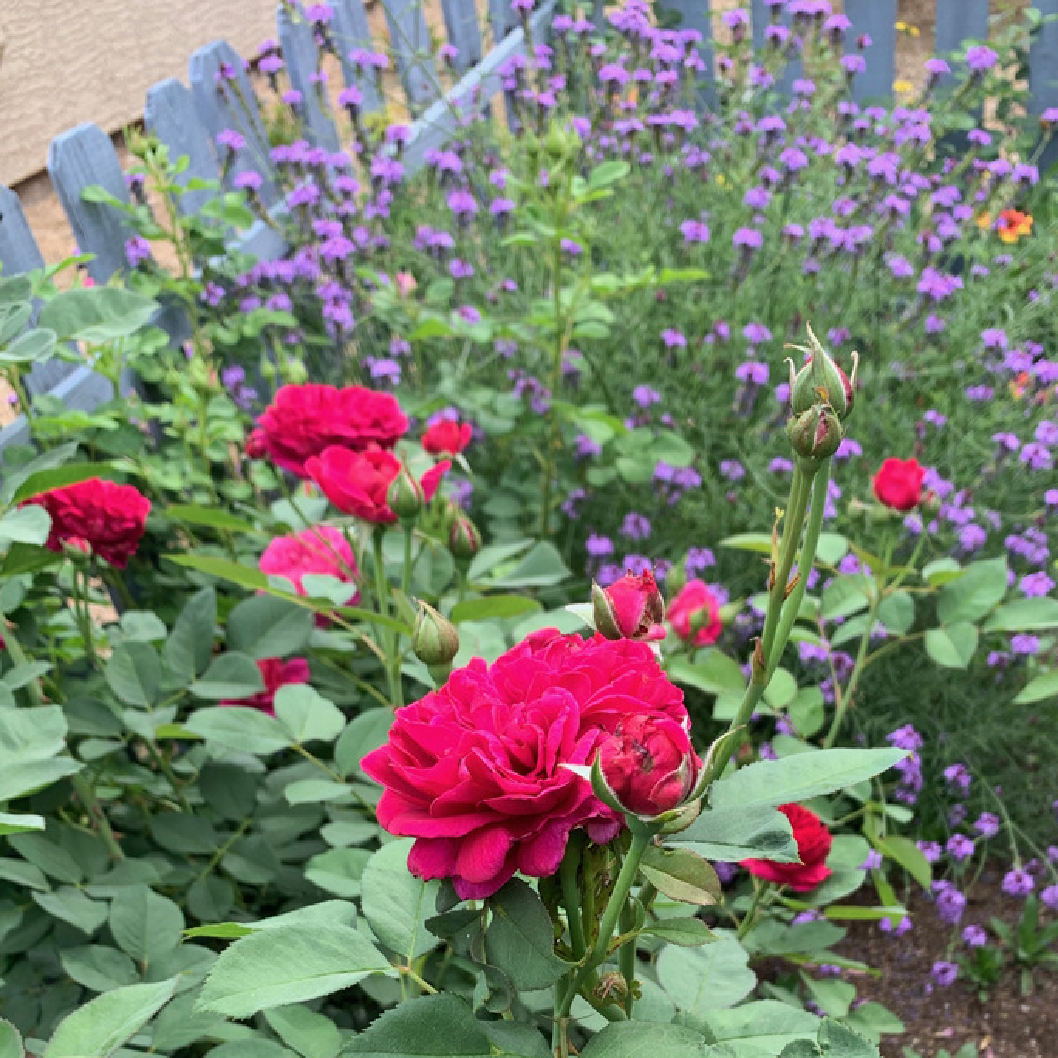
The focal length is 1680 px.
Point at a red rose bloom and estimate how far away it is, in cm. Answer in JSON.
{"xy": [514, 755], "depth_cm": 45.1}
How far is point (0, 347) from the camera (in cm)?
67.5
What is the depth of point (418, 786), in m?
0.454
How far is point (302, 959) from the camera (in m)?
0.478
